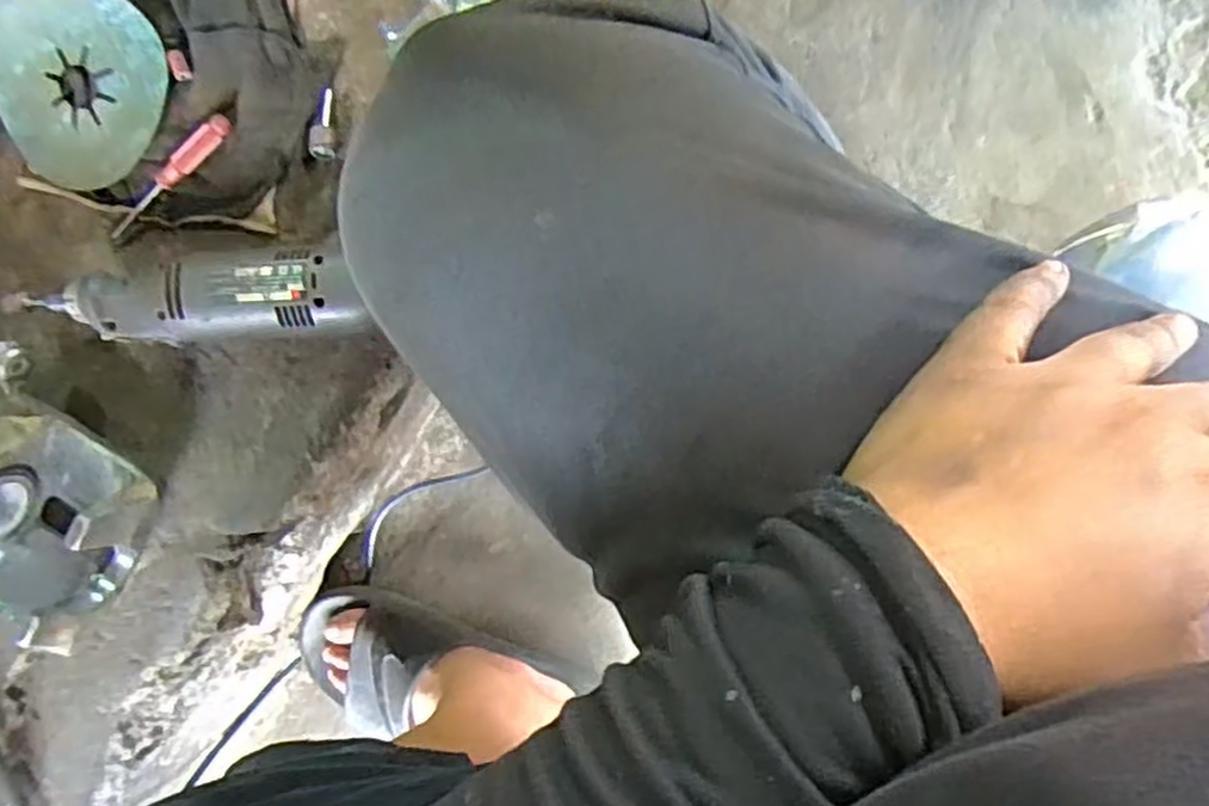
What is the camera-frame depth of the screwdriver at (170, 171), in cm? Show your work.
Edges: (227, 118), (111, 235)
Real size across the line of sight ≈ 9.2 cm
Apparent size = √((227 - 111)² + (235 - 118)²) = 165 px
Focal length ≈ 840 px
Depth = focal length · real size / apparent size = 840 · 9.2 / 165 = 46.8 cm
